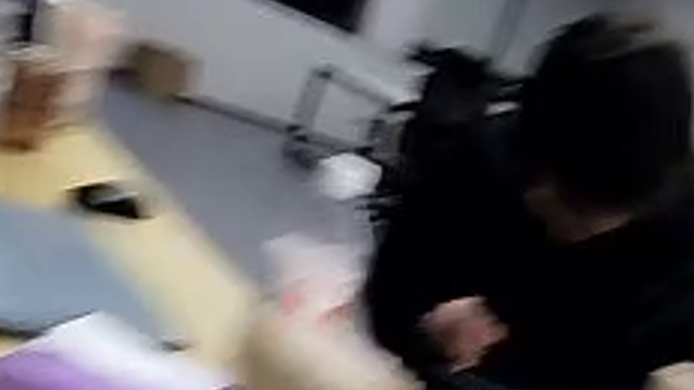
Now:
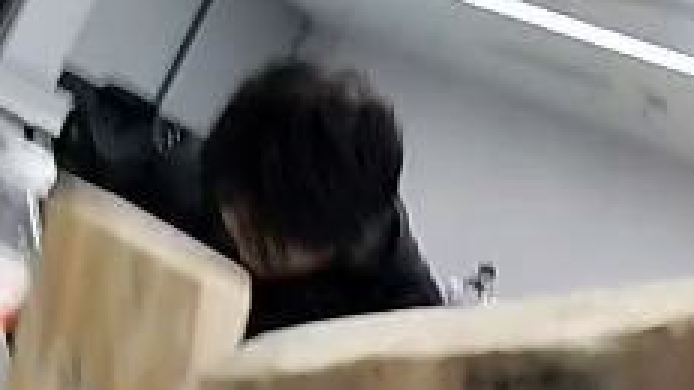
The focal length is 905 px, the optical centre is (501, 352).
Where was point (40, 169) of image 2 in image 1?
[355, 180]
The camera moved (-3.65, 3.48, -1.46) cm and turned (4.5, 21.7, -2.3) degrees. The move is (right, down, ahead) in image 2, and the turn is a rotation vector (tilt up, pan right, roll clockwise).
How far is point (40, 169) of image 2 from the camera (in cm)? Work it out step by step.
Match in image 1: (355, 180)
Lens distortion: small
Corrected for the turn = (355, 180) rotated by (-4.5, -21.7, 2.3) degrees = (-28, 220)
Parallax in x = -28 - 40 = -68 px
Pixels from centre = -28 - 501 = -529 px
Depth = (focal length * move right - pixels from centre * move ahead) / parallax = (905 * (-3.65) - (-529) * (-1.46)) / (-68) = (-3303.25 - 772.34) / (-68) = -4075.59 / (-68) = 59.9 cm
